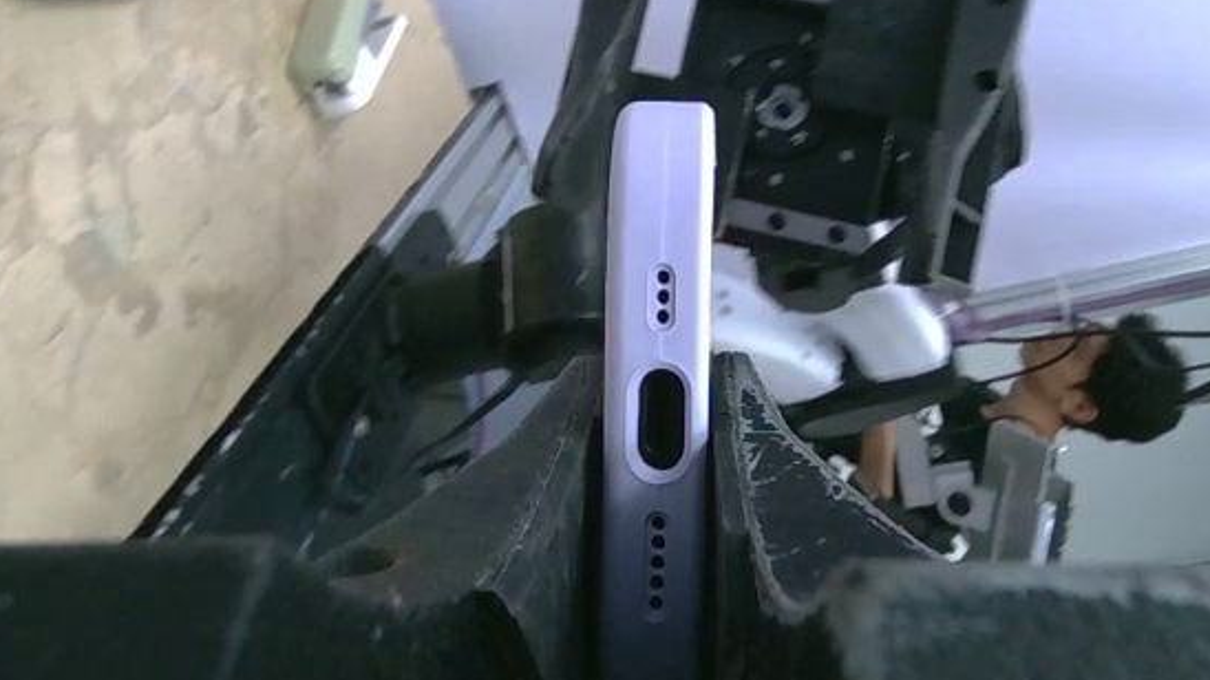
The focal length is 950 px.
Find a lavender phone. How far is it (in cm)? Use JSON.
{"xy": [665, 202], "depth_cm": 11.0}
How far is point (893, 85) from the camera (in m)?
0.302
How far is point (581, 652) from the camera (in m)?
0.093
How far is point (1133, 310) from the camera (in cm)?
82.5
